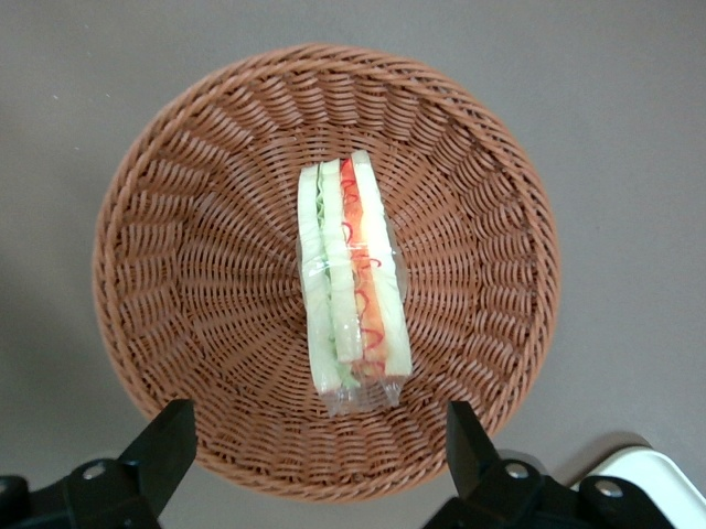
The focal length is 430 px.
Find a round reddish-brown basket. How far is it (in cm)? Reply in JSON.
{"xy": [199, 219], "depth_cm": 30.2}
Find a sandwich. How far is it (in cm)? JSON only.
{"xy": [350, 280], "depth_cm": 21.9}
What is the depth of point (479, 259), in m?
0.311
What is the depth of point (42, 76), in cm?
29.4
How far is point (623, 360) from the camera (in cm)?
33.9
